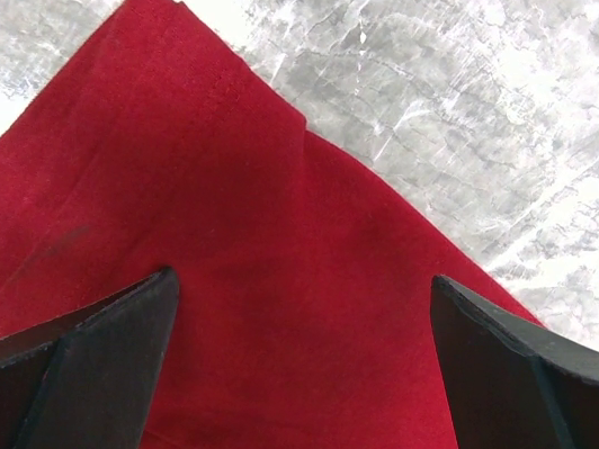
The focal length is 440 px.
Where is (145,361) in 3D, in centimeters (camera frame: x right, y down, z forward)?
(-4.3, 3.9, 12.5)

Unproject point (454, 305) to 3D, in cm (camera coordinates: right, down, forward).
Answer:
(4.3, 2.2, 12.0)

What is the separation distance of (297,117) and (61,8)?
7.4cm

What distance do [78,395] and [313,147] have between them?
10.1 cm

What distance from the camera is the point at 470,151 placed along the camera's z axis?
0.558 feet

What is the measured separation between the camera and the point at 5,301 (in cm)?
14.2

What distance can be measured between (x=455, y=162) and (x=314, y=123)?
5.9cm

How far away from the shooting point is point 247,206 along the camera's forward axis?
0.151 meters

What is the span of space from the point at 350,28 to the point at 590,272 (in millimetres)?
165

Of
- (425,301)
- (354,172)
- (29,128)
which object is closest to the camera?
(29,128)

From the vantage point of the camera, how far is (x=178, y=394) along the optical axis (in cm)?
16.9

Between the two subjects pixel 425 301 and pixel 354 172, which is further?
pixel 425 301

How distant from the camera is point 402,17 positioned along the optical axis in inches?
5.85

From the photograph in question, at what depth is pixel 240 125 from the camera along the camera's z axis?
5.65 inches

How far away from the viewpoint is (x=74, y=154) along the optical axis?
13.6cm

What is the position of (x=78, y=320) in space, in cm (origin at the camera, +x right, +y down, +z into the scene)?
(-5.0, 2.2, 10.1)

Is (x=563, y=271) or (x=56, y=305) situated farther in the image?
(x=563, y=271)

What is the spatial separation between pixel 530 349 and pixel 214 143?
0.107m

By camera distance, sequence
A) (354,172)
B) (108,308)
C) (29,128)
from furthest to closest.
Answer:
(354,172) > (29,128) > (108,308)

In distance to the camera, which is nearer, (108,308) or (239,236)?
(108,308)

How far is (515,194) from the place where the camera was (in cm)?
18.2

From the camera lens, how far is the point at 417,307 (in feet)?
0.608

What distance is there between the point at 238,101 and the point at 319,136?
0.030 metres
